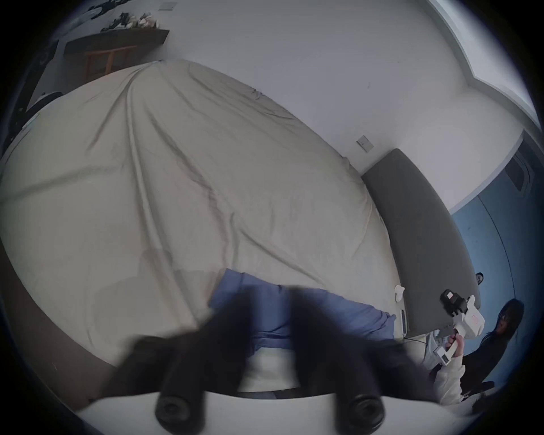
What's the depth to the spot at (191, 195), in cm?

29.4

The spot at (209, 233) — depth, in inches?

10.9

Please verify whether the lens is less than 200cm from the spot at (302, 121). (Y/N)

Y

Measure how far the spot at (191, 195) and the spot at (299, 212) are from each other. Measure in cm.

30.0

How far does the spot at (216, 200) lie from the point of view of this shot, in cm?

32.4

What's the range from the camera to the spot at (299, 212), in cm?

47.3

